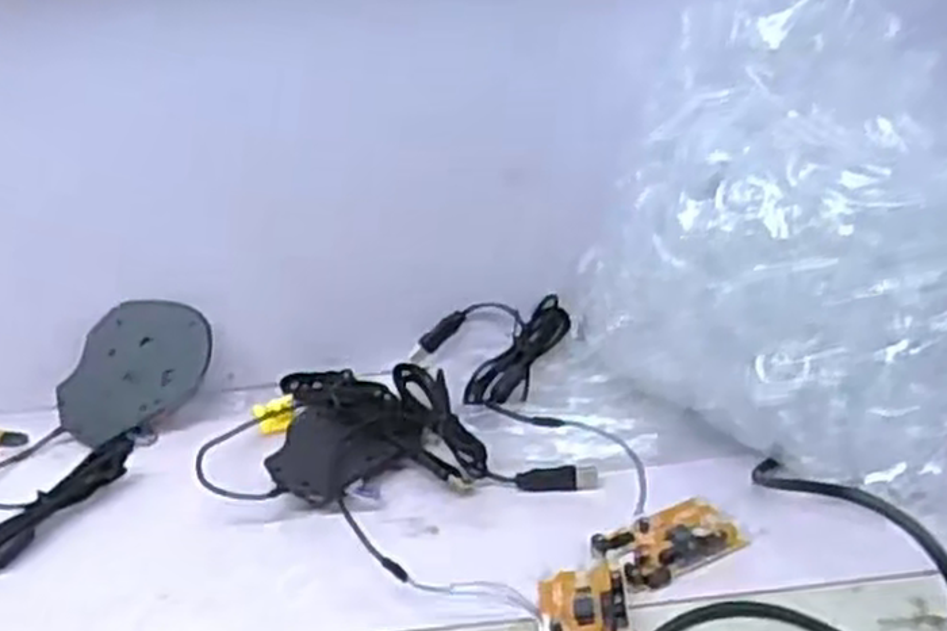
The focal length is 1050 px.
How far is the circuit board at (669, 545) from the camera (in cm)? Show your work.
Endpoints: (596, 559), (721, 511)
Real span ≈ 7.1 cm
Span in the image = √((721 − 596)² + (559 − 511)²) = 134 px
Distance = focal length × real span / span in the image = 1050 × 7.1 / 134 = 55.6 cm
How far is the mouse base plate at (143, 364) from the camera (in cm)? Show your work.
Endpoints: (69, 434), (195, 308)
Real span ≈ 11.5 cm
Span in the image = √((195 − 69)² + (434 − 308)²) = 178 px
Distance = focal length × real span / span in the image = 1050 × 11.5 / 178 = 67.8 cm
